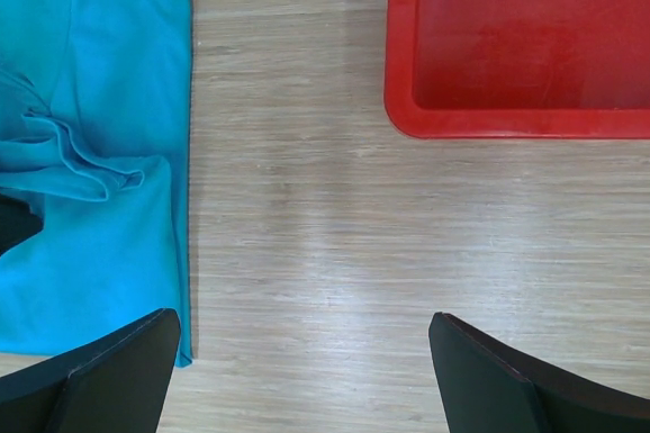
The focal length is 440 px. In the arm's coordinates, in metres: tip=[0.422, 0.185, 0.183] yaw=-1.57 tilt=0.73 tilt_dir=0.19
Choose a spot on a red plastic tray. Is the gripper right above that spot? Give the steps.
Red plastic tray: at (480, 68)
Spot straight below the gripper: (343, 257)
Gap right in the picture: about 0.083 m
Gap up in the picture: about 0.122 m
Picture right, in the arm's axes = (cos(yaw), sin(yaw)) = (cos(-1.57), sin(-1.57)) = (0.001, -1.000)
Picture up, in the arm's axes = (-sin(yaw), cos(yaw)) = (1.000, 0.001)
Move = gap right * picture right + gap up * picture up = 0.083 * (0.001, -1.000) + 0.122 * (1.000, 0.001) = (0.122, -0.083) m
Goal = tip + move = (0.422, 0.185) + (0.122, -0.083) = (0.544, 0.102) m
Distance to move = sqrt(0.122^2 + (-0.083)^2) = 0.148 m
Lined up (within 0.02 m)? 0.148 >= 0.02, so no
